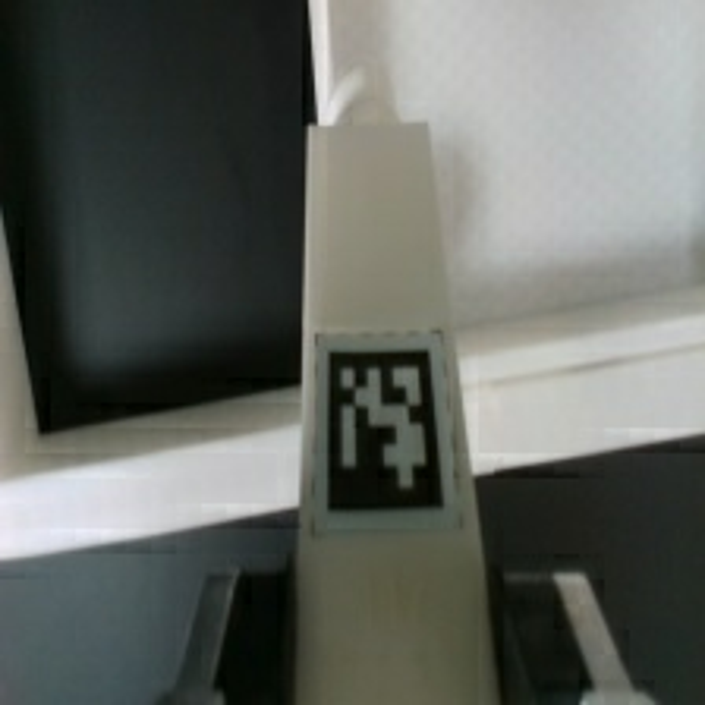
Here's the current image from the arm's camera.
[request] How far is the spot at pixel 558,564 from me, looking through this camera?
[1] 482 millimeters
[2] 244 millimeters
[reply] 2
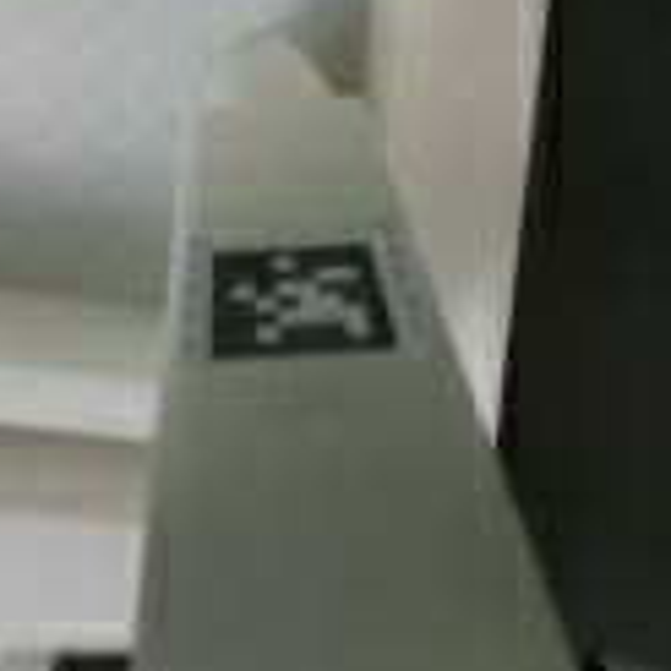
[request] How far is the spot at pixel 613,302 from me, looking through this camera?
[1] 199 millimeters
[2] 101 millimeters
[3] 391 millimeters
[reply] 1
